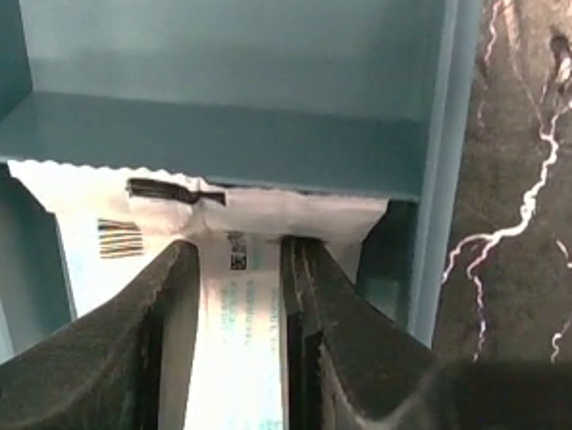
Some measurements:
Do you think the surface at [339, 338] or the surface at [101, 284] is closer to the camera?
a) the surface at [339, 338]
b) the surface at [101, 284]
a
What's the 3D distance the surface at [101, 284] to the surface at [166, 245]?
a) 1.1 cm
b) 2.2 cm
b
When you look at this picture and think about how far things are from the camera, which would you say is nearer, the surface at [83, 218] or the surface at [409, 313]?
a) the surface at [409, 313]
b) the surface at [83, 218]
a
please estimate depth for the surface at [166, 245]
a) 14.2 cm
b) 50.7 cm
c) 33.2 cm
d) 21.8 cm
a
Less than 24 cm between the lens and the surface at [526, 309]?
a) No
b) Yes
b
